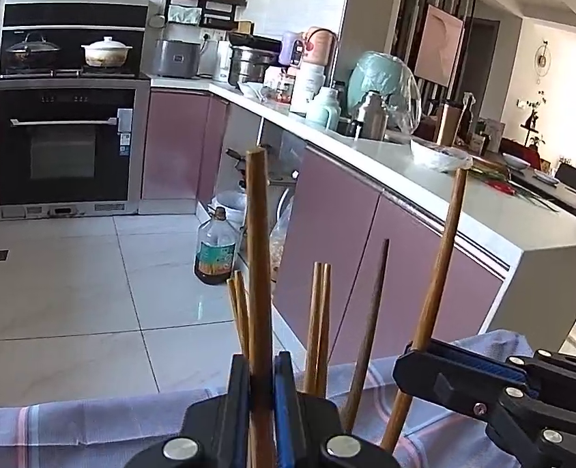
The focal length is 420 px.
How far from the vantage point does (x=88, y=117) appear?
2.001m

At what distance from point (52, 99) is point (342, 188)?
1641 mm

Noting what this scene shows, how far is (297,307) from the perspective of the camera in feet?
4.796

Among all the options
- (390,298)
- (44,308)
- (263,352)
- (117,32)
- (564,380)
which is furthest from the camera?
(117,32)

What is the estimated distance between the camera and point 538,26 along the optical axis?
12.561ft

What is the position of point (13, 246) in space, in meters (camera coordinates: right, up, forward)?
(-1.384, -0.048, 1.796)

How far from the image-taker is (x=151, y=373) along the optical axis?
1320mm

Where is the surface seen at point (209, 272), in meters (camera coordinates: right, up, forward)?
(-0.350, -0.170, 1.857)

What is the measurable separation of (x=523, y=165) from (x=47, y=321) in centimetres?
259.8

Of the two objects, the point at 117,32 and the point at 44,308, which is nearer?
the point at 44,308

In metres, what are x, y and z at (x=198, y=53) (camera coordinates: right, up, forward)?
(-0.500, 1.046, 2.226)

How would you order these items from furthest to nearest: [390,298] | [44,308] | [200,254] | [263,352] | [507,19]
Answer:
1. [507,19]
2. [200,254]
3. [44,308]
4. [390,298]
5. [263,352]

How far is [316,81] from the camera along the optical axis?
5.683ft

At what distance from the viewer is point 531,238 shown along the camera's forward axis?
0.790 meters

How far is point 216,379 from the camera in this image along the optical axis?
136.8 cm

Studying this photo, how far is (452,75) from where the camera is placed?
364.9cm

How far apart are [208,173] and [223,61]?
26.16 inches

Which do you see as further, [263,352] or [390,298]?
[390,298]

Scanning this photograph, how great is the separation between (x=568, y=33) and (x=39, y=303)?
5.789m

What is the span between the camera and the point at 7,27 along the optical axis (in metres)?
1.878

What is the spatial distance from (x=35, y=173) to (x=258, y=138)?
4.199ft

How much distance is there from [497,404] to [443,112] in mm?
1268

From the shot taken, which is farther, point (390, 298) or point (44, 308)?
point (44, 308)
